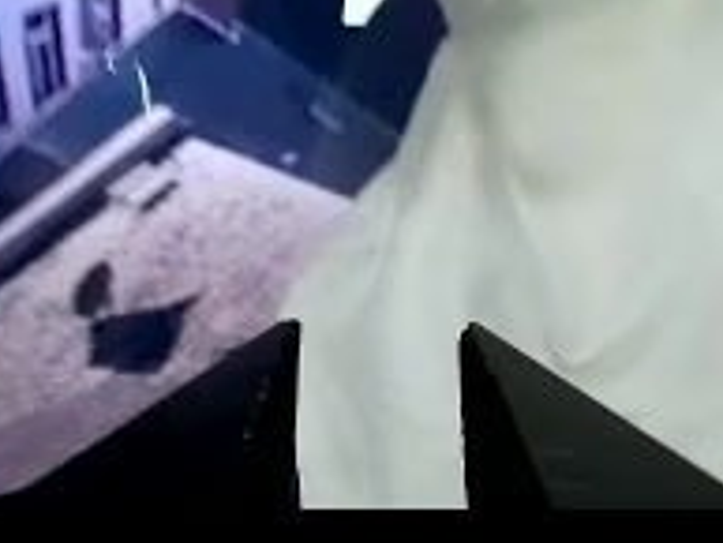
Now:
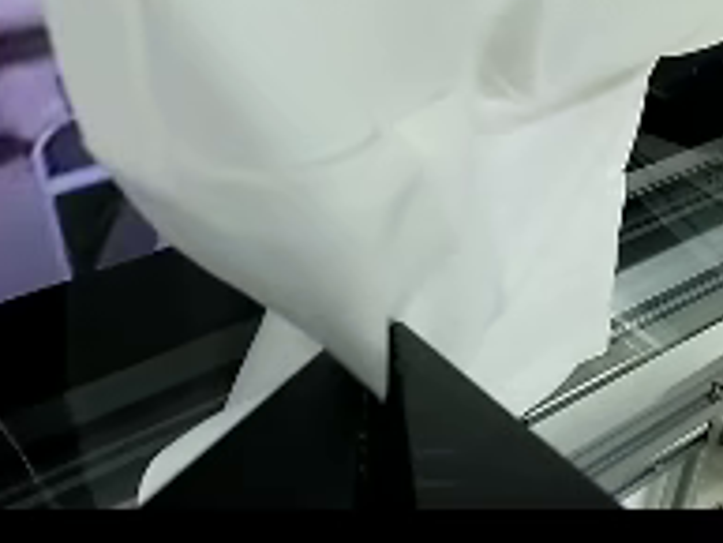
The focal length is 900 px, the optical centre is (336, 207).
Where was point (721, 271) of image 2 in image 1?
out of view
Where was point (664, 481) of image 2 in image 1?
out of view
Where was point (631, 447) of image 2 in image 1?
out of view
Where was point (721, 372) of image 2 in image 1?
out of view
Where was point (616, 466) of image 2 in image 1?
out of view
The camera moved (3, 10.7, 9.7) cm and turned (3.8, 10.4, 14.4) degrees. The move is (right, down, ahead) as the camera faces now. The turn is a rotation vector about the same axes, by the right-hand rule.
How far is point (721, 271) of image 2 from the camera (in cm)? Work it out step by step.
Same point in image 1: out of view, so can't triangulate
Estimated depth ≈ 42.6 cm
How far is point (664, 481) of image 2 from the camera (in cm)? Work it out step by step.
Same point in image 1: out of view, so can't triangulate
Estimated depth ≈ 44.7 cm
